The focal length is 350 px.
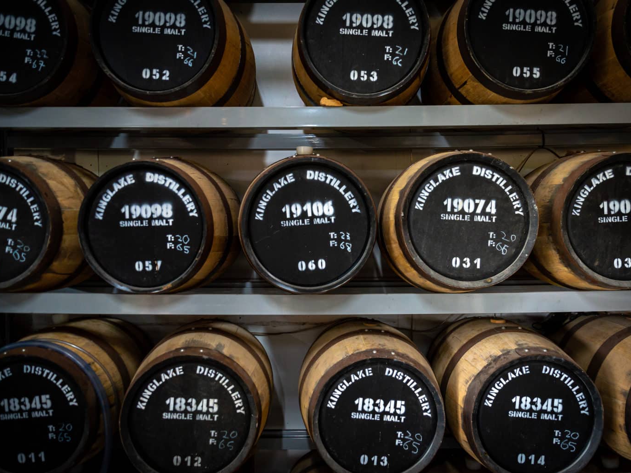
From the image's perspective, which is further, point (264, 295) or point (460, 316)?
point (460, 316)

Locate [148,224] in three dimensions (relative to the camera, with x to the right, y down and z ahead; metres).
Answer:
(-0.61, -0.04, 1.27)

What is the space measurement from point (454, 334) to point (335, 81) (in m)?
1.21

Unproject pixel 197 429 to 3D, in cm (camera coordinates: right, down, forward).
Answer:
(-44, 72, 130)

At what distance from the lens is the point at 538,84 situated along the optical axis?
4.46ft

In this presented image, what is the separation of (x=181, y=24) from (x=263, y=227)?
32.6 inches

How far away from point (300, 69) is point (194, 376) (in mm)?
1263

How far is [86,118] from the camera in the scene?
4.58 feet

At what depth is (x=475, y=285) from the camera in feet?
4.18

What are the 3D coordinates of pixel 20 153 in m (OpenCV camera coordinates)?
(-1.59, -0.45, 1.86)

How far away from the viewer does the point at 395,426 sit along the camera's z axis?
51.4 inches

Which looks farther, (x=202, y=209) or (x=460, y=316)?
(x=460, y=316)

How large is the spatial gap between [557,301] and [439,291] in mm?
460

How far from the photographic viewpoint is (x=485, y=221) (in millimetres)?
1280

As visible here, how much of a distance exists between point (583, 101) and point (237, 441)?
2.01 meters

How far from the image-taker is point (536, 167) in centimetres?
193

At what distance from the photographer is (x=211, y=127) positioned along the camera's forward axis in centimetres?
139

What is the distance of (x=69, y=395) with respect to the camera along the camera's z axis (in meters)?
1.32

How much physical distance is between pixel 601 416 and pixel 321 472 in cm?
111

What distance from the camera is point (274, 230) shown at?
1276 millimetres
